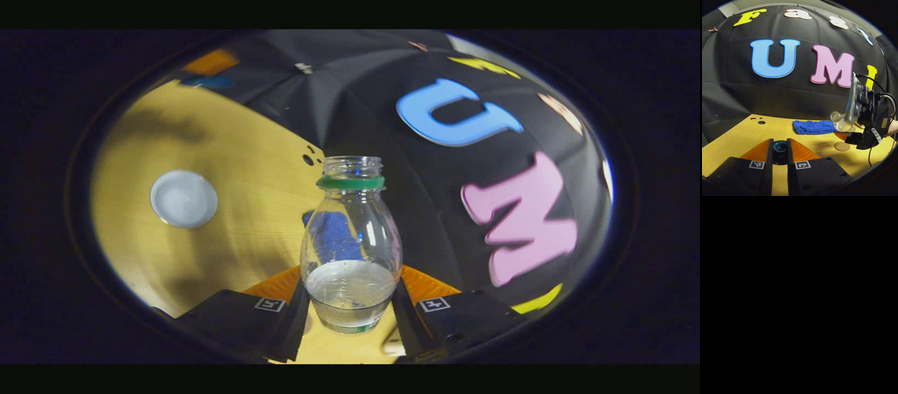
What depth would a depth sensor at the camera report for the point at (794, 113)?
A) 66.4 cm
B) 14.6 cm
C) 31.2 cm
D) 141.3 cm
Answer: A) 66.4 cm
In this picture, how far from the camera is the round brown coaster at pixel (842, 146)?
A) 36.3 cm
B) 11.4 cm
C) 20.3 cm
Answer: A) 36.3 cm
Tell me how far into the scene the small dark teal lid at pixel (780, 147) sits, measured from the camera.
A) 11.2 cm
B) 5.2 cm
C) 7.6 cm
D) 16.4 cm
Answer: A) 11.2 cm
How far back from the lens is the point at (751, 132)?
A) 40.7 cm
B) 80.0 cm
Answer: A) 40.7 cm
Find the distance between the yellow wooden desk at pixel (734, 141) and the camera.
A) 12.8 cm
B) 18.7 cm
C) 27.4 cm
D) 8.7 cm
Answer: C) 27.4 cm
